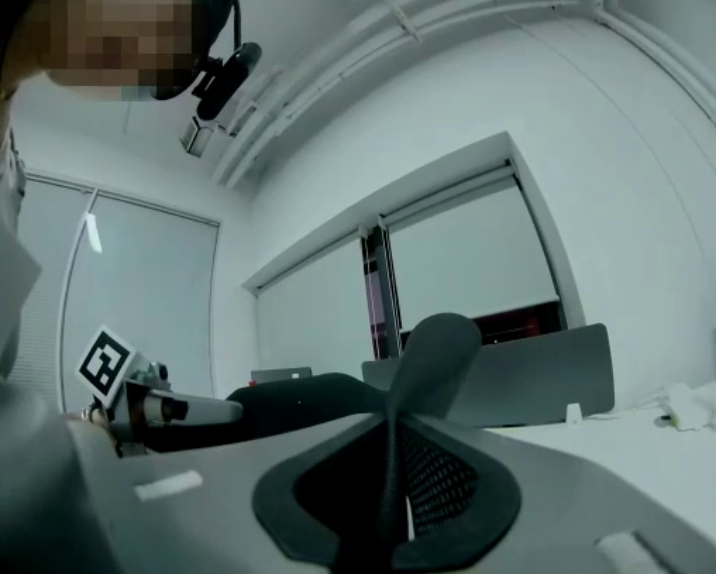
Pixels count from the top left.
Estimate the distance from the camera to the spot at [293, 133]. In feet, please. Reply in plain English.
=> Depth: 6.3 feet.
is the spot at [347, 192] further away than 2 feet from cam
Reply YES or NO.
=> YES
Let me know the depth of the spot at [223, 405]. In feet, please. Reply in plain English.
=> Approximately 0.6 feet.
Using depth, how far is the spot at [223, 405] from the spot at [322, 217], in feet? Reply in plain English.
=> Best guess: 3.8 feet.
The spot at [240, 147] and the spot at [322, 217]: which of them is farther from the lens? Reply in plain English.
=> The spot at [240, 147] is the more distant one.
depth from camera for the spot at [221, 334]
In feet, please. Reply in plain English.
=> The spot at [221, 334] sits about 5.4 feet away.
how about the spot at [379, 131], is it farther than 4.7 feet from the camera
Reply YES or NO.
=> NO
